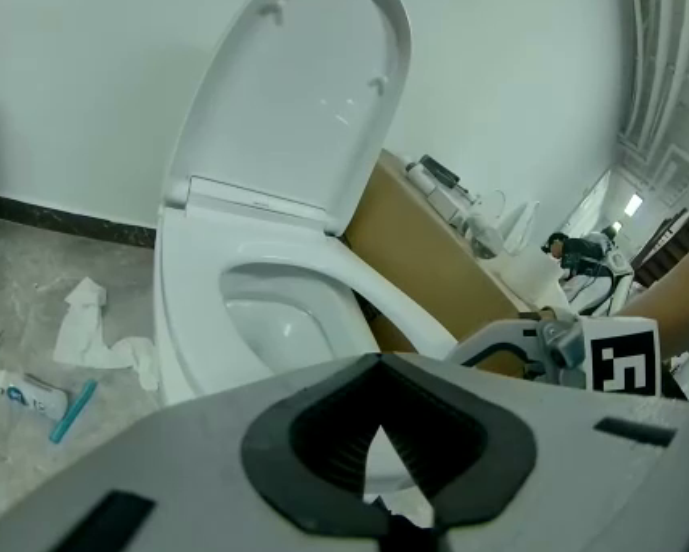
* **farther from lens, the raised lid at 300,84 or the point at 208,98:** the raised lid at 300,84
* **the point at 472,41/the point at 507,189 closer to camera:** the point at 472,41
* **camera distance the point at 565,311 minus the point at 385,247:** -33.3 centimeters
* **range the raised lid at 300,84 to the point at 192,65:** 34.2 centimeters
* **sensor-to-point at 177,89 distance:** 45.1 centimeters
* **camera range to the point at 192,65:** 42.0 centimeters
